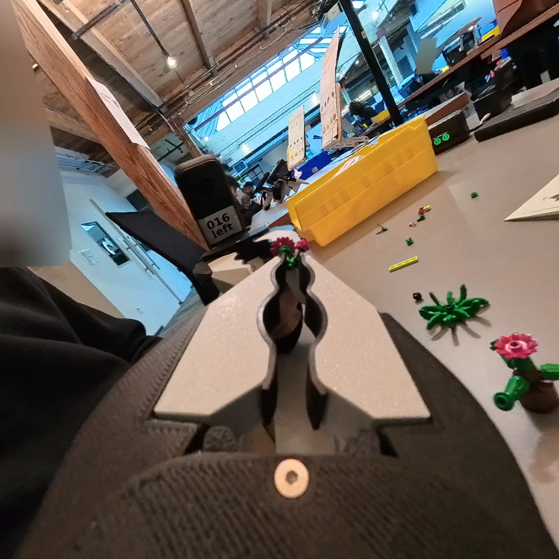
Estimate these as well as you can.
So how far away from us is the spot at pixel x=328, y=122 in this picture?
Roughly 139.2 cm.
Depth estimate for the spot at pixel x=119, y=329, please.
40.0 cm.
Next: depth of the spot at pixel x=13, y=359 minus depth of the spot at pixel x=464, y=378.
Something like 7.4 cm.
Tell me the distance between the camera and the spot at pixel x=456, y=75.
Looks like 211.1 cm.
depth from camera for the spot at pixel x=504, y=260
About 22.2 cm.
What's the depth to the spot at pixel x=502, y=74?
That's 57.3 cm.
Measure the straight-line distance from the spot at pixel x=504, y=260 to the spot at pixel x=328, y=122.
~139.4 cm
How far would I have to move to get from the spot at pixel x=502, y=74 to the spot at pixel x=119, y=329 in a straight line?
About 86.2 cm apart.
